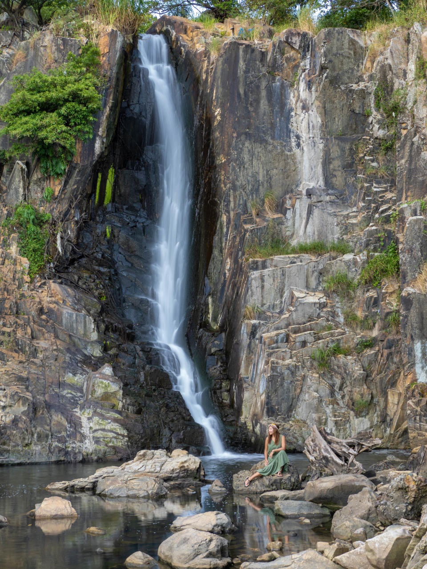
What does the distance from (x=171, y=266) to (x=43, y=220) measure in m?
5.65

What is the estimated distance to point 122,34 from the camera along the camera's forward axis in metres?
24.7

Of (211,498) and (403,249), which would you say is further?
(403,249)

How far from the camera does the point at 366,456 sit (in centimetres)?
1568

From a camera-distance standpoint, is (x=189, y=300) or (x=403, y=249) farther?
(x=189, y=300)

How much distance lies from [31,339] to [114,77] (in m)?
11.5

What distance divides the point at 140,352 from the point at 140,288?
14.6ft

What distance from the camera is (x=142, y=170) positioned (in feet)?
89.6

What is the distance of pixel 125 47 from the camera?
24844 mm

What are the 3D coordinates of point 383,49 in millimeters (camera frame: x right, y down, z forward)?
(6460, -8943, 22125)

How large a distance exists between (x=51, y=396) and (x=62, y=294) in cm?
404

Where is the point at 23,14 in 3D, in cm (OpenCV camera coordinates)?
(-930, -1322, 2850)

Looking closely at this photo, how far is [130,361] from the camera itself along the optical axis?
19.6 metres

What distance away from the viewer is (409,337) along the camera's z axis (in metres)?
15.7

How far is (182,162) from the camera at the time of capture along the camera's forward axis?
26172 millimetres

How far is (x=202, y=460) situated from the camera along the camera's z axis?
16125 mm

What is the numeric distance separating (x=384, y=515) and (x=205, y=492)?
4.23 meters

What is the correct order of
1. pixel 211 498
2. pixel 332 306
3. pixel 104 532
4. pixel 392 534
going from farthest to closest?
1. pixel 332 306
2. pixel 211 498
3. pixel 104 532
4. pixel 392 534

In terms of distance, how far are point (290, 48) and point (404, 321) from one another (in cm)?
1308

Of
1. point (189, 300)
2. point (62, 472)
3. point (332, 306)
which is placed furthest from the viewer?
point (189, 300)

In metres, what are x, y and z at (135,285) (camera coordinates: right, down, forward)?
(-3.21, 0.03, 24.12)

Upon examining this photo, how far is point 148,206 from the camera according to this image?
2673cm

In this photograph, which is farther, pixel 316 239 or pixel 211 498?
pixel 316 239
